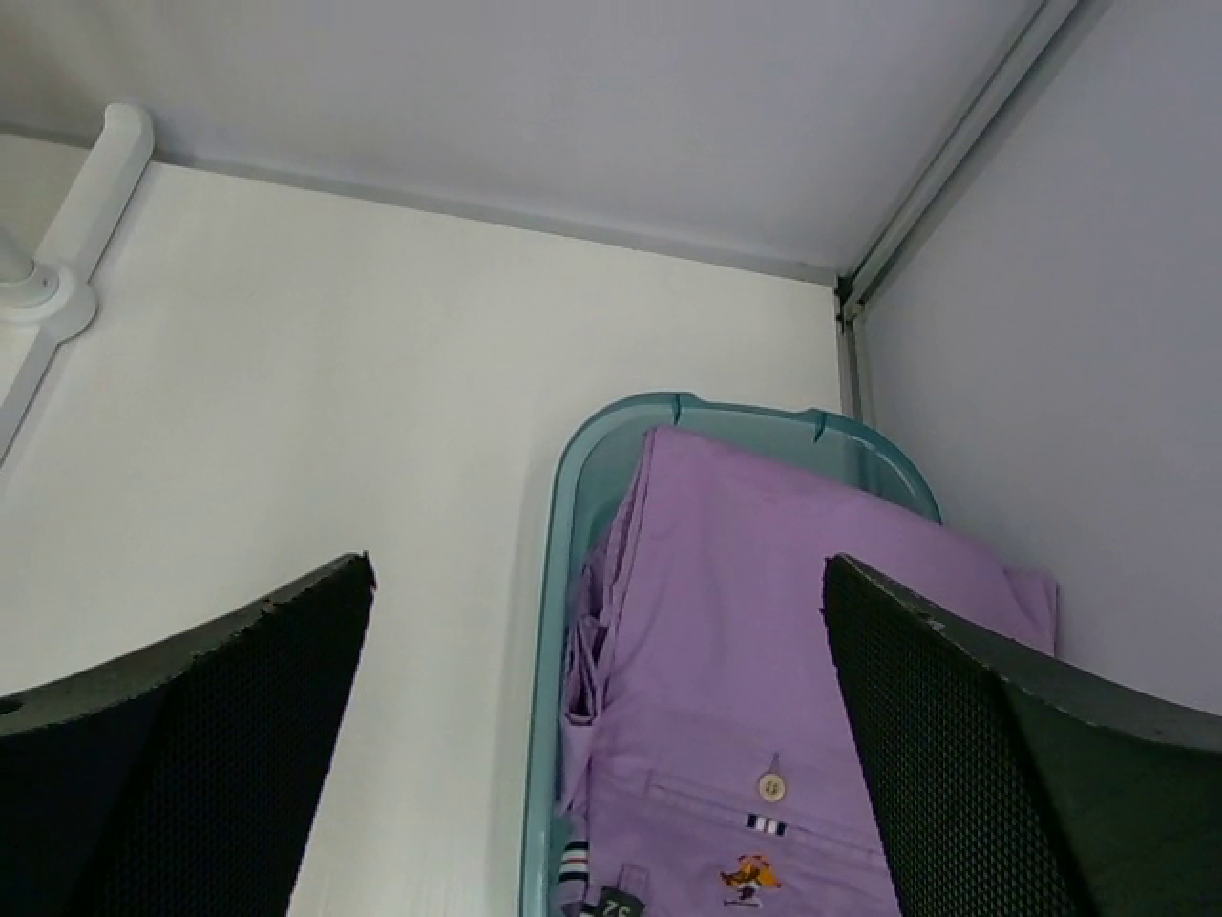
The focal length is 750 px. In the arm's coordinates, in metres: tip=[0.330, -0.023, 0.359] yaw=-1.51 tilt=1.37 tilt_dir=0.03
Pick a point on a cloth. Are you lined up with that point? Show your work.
Cloth: at (701, 692)
Going straight down, the gripper lands at: (502, 768)
Error right in the image ≈ 0.112 m
Error up in the image ≈ 0.040 m
Image right, in the arm's axes = (cos(yaw), sin(yaw)) = (cos(-1.51), sin(-1.51)) = (0.061, -0.998)
Image up, in the arm's axes = (-sin(yaw), cos(yaw)) = (0.998, 0.061)
Move = error right × image right + error up × image up = 0.112 × (0.061, -0.998) + 0.040 × (0.998, 0.061) = (0.047, -0.109) m
Target = tip + move = (0.330, -0.023) + (0.047, -0.109) = (0.377, -0.132) m
Distance to move = √(0.047² + (-0.109)²) = 0.119 m
Lined up (within 0.02 m)? 0.119 ≥ 0.02, so no
